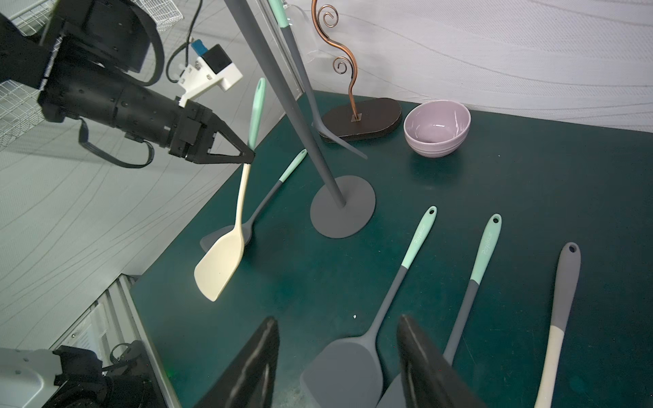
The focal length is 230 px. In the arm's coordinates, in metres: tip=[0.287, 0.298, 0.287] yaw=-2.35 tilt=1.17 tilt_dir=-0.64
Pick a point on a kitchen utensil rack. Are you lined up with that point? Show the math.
Kitchen utensil rack: pixel (295, 116)
Going straight down, the gripper lands at: (401, 376)
Gap right in the image ≈ -0.072 m
Gap up in the image ≈ 0.252 m
Image right, in the arm's axes = (cos(yaw), sin(yaw)) = (cos(-2.35), sin(-2.35)) = (-0.703, -0.711)
Image up, in the arm's axes = (-sin(yaw), cos(yaw)) = (0.711, -0.703)
Move = gap right × image right + gap up × image up = -0.072 × (-0.703, -0.711) + 0.252 × (0.711, -0.703) = (0.230, -0.126) m
Target = tip + move = (0.287, 0.298) + (0.230, -0.126) = (0.517, 0.172) m
Distance to move = √(0.230² + (-0.126)²) = 0.262 m
Lined up (within 0.02 m)? 0.262 ≥ 0.02, so no
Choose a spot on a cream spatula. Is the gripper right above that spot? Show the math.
Cream spatula: pixel (220, 261)
Going straight down, the gripper lands at: (401, 376)
Gap right in the image ≈ -0.247 m
Gap up in the image ≈ 0.136 m
Image right, in the arm's axes = (cos(yaw), sin(yaw)) = (cos(-2.35), sin(-2.35)) = (-0.703, -0.711)
Image up, in the arm's axes = (-sin(yaw), cos(yaw)) = (0.711, -0.703)
Move = gap right × image right + gap up × image up = -0.247 × (-0.703, -0.711) + 0.136 × (0.711, -0.703) = (0.270, 0.080) m
Target = tip + move = (0.287, 0.298) + (0.270, 0.080) = (0.557, 0.378) m
Distance to move = √(0.270² + 0.080²) = 0.282 m
Lined up (within 0.02 m)? 0.282 ≥ 0.02, so no
